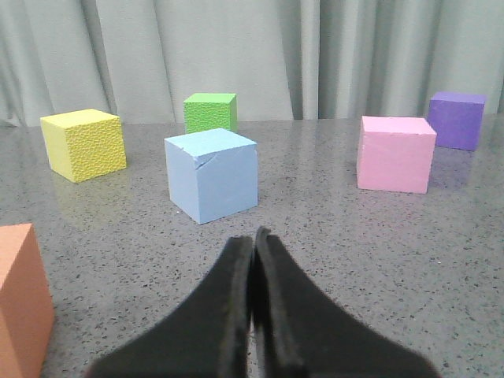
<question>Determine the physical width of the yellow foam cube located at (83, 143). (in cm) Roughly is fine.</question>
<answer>The real width of the yellow foam cube located at (83, 143) is roughly 8 cm.</answer>
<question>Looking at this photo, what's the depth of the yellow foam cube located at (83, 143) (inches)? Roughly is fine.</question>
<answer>Seen from the camera, the yellow foam cube located at (83, 143) lies at a depth of 16 in.</answer>
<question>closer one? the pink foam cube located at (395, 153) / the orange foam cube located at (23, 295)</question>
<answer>The pink foam cube located at (395, 153) and the orange foam cube located at (23, 295) differ in depth, and the closer of them is the orange foam cube.</answer>
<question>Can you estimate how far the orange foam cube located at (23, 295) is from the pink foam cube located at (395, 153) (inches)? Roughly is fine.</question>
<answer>The straight-line distance between the pink foam cube located at (395, 153) and the orange foam cube located at (23, 295) is 12 in.</answer>
